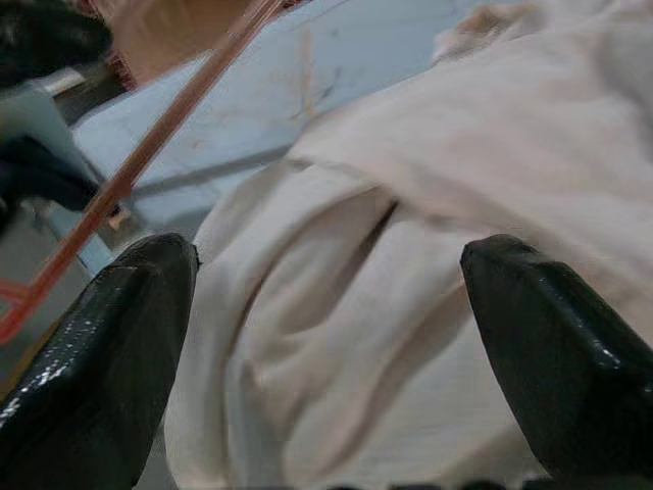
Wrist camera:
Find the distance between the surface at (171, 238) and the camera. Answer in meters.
0.097 m
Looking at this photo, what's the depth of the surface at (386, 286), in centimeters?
11.4 cm
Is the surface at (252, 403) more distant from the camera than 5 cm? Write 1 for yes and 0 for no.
1
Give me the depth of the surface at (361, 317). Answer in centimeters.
11.3 cm
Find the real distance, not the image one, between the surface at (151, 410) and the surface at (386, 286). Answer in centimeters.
6.5 cm
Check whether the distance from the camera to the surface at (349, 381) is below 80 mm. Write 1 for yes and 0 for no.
0
